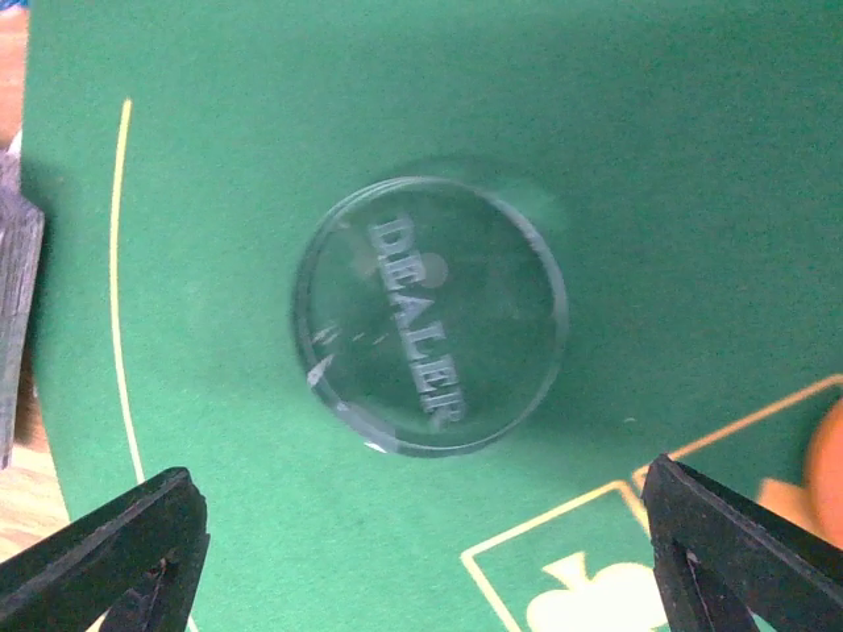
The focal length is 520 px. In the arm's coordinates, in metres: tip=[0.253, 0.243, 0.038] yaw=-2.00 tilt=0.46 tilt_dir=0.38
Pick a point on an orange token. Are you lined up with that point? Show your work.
Orange token: at (821, 486)
Going straight down, the gripper lands at: (462, 444)
Offset right in the picture ≈ 0.070 m
Offset up in the picture ≈ 0.000 m
Picture right, in the arm's axes = (cos(yaw), sin(yaw)) = (cos(-2.00), sin(-2.00)) = (-0.416, -0.909)
Picture up, in the arm's axes = (-sin(yaw), cos(yaw)) = (0.909, -0.416)
Move = offset right × picture right + offset up × picture up = 0.070 × (-0.416, -0.909) + 0.000 × (0.909, -0.416) = (-0.029, -0.064) m
Goal = tip + move = (0.253, 0.243) + (-0.029, -0.064) = (0.224, 0.179) m
Distance to move = √((-0.029)² + (-0.064)²) = 0.070 m
Lined up (within 0.02 m)? 0.070 ≥ 0.02, so no
